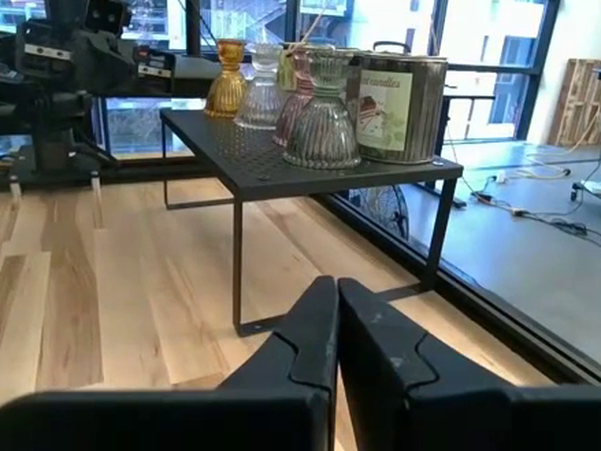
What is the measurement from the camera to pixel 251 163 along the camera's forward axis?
1.210 ft

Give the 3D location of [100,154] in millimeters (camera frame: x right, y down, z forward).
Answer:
(-327, -117, 721)

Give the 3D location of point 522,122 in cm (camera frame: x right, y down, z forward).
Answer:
(227.0, -105.3, 449.9)

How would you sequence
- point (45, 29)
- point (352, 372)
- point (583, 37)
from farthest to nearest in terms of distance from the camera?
point (583, 37) → point (45, 29) → point (352, 372)

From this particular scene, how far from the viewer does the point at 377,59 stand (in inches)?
14.81

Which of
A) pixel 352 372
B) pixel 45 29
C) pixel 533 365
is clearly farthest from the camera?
pixel 45 29

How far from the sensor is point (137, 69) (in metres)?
0.574

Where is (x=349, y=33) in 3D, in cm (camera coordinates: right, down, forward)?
(40.2, -156.3, 358.0)

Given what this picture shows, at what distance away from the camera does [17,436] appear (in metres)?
0.035

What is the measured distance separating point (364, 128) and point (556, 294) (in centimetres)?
201.1

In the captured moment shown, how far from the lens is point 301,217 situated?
0.631m

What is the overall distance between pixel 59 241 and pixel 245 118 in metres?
0.260

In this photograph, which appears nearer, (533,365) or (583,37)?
(533,365)

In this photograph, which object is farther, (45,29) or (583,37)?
(583,37)

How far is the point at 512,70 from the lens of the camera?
4.216 metres

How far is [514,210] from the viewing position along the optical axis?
9.742 feet

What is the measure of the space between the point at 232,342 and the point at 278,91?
29.3 centimetres

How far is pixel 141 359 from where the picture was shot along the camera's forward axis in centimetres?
34.4

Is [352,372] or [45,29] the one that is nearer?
[352,372]

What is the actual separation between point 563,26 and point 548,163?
1.275m

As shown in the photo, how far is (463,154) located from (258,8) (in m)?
2.262

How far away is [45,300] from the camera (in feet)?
1.328

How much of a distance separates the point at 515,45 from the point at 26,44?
4.571 m
